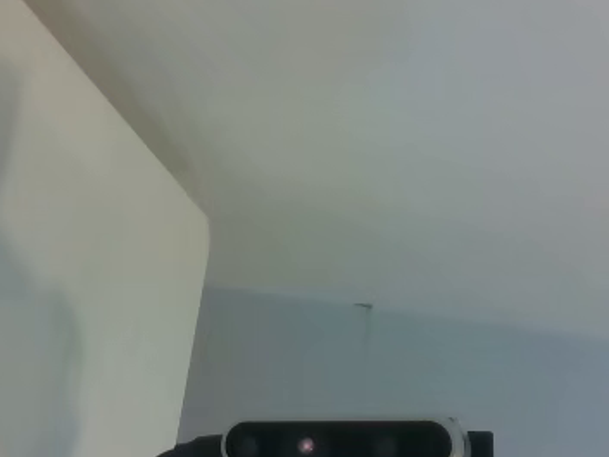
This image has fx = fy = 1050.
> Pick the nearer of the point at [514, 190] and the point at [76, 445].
the point at [76, 445]
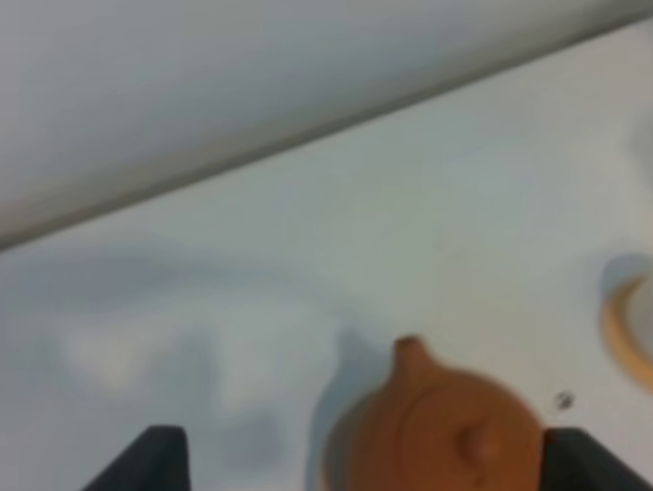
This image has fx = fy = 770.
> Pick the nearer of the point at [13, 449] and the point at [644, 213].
the point at [13, 449]
